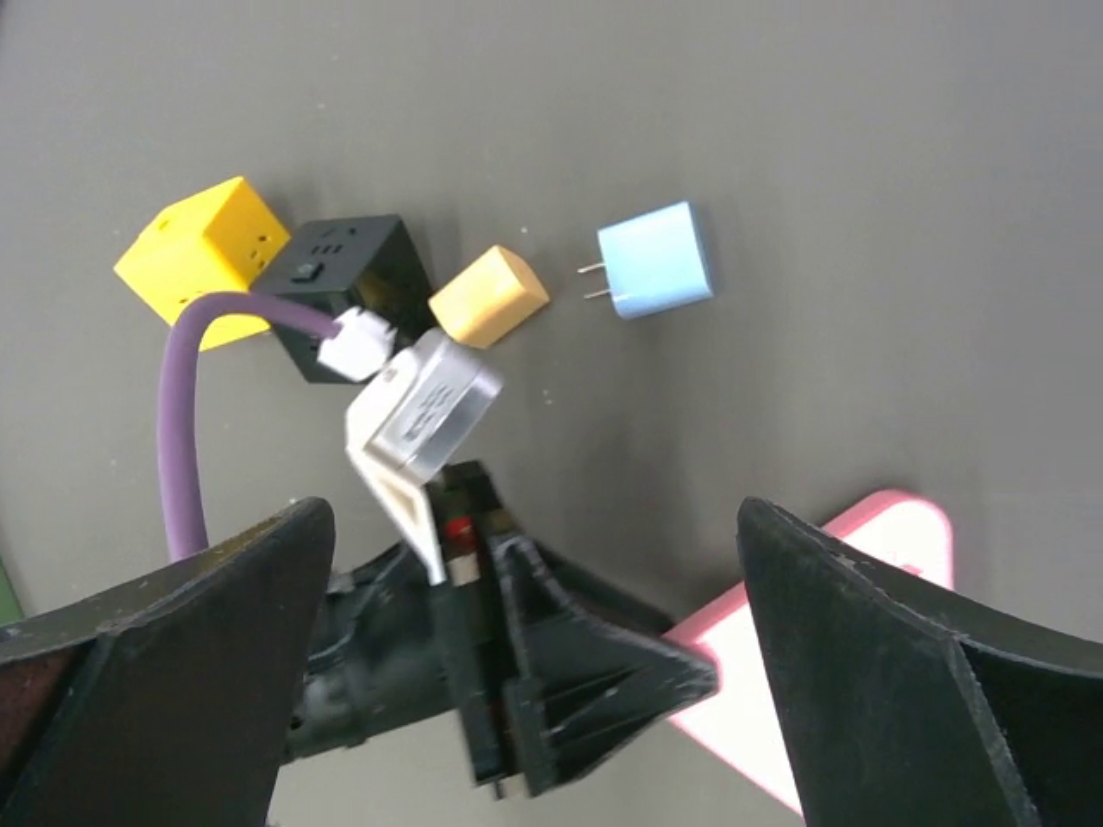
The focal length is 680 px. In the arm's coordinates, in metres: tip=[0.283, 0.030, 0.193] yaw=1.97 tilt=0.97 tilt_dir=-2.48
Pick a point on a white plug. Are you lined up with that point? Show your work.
White plug: pixel (357, 352)
Where the gripper would land if lowered straight down: (672, 480)
Gap right in the picture ≈ -0.089 m
Gap up in the picture ≈ 0.047 m
Picture right, in the arm's axes = (cos(yaw), sin(yaw)) = (cos(1.97), sin(1.97)) = (-0.389, 0.921)
Picture up, in the arm's axes = (-sin(yaw), cos(yaw)) = (-0.921, -0.389)
Move = gap right · picture right + gap up · picture up = -0.089 · (-0.389, 0.921) + 0.047 · (-0.921, -0.389) = (-0.009, -0.100) m
New position = tip + move = (0.283, 0.030) + (-0.009, -0.100) = (0.274, -0.070) m
Distance to move = √((-0.009)² + (-0.100)²) = 0.100 m
Lined up (within 0.02 m)? 0.100 ≥ 0.02, so no
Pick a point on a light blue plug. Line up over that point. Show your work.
Light blue plug: pixel (652, 257)
Where the gripper would land if lowered straight down: (672, 480)
Gap right in the picture ≈ -0.003 m
Gap up in the picture ≈ 0.099 m
Picture right, in the arm's axes = (cos(yaw), sin(yaw)) = (cos(1.97), sin(1.97)) = (-0.389, 0.921)
Picture up, in the arm's axes = (-sin(yaw), cos(yaw)) = (-0.921, -0.389)
Move = gap right · picture right + gap up · picture up = -0.003 · (-0.389, 0.921) + 0.099 · (-0.921, -0.389) = (-0.090, -0.041) m
New position = tip + move = (0.283, 0.030) + (-0.090, -0.041) = (0.193, -0.011) m
Distance to move = √((-0.090)² + (-0.041)²) = 0.099 m
Lined up already (within 0.02 m)? 0.099 ≥ 0.02, so no
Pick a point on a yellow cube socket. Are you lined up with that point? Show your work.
Yellow cube socket: pixel (495, 293)
Where the gripper would land if lowered straight down: (672, 480)
Gap right in the picture ≈ -0.072 m
Gap up in the picture ≈ 0.085 m
Picture right, in the arm's axes = (cos(yaw), sin(yaw)) = (cos(1.97), sin(1.97)) = (-0.389, 0.921)
Picture up, in the arm's axes = (-sin(yaw), cos(yaw)) = (-0.921, -0.389)
Move = gap right · picture right + gap up · picture up = -0.072 · (-0.389, 0.921) + 0.085 · (-0.921, -0.389) = (-0.050, -0.099) m
New position = tip + move = (0.283, 0.030) + (-0.050, -0.099) = (0.233, -0.069) m
Distance to move = √((-0.050)² + (-0.099)²) = 0.111 m
Lined up (within 0.02 m)? 0.111 ≥ 0.02, so no
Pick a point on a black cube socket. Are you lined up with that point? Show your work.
Black cube socket: pixel (338, 266)
Where the gripper would land if lowered straight down: (672, 480)
Gap right in the picture ≈ -0.136 m
Gap up in the picture ≈ 0.095 m
Picture right, in the arm's axes = (cos(yaw), sin(yaw)) = (cos(1.97), sin(1.97)) = (-0.389, 0.921)
Picture up, in the arm's axes = (-sin(yaw), cos(yaw)) = (-0.921, -0.389)
Move = gap right · picture right + gap up · picture up = -0.136 · (-0.389, 0.921) + 0.095 · (-0.921, -0.389) = (-0.035, -0.162) m
New position = tip + move = (0.283, 0.030) + (-0.035, -0.162) = (0.248, -0.132) m
Distance to move = √((-0.035)² + (-0.162)²) = 0.166 m
Lined up (within 0.02 m)? 0.166 ≥ 0.02, so no
